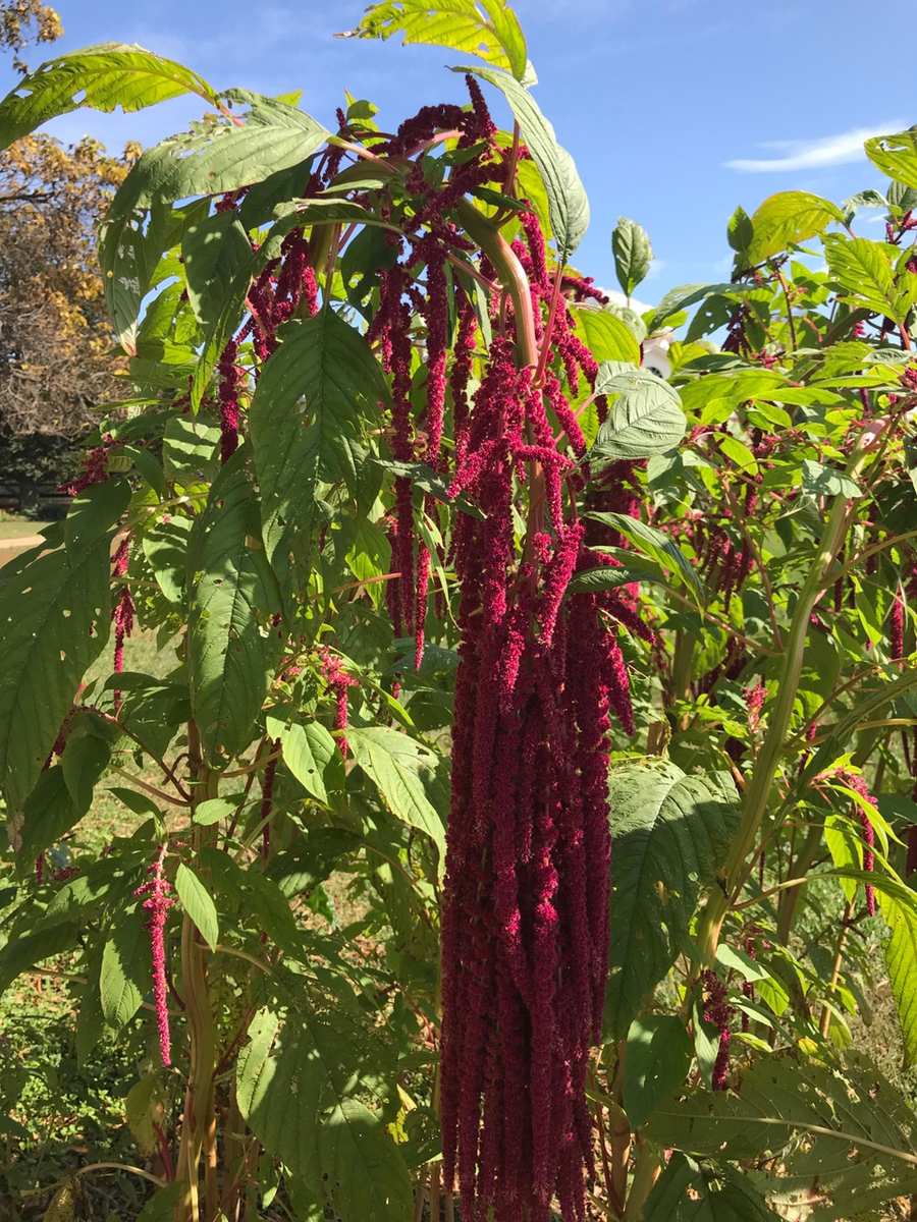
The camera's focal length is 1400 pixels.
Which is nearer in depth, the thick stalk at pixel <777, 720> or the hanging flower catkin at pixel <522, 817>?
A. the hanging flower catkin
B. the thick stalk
A
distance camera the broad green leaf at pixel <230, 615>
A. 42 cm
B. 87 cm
B
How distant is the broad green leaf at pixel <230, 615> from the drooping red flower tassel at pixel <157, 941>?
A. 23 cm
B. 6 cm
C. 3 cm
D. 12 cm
A
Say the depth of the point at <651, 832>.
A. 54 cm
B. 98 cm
B
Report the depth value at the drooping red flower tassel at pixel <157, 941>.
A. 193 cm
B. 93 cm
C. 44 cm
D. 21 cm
B
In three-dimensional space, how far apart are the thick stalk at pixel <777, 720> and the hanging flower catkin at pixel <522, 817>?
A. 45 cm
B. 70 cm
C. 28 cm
C
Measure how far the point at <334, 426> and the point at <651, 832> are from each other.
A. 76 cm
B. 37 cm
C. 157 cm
B
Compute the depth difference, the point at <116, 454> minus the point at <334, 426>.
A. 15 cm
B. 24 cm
A
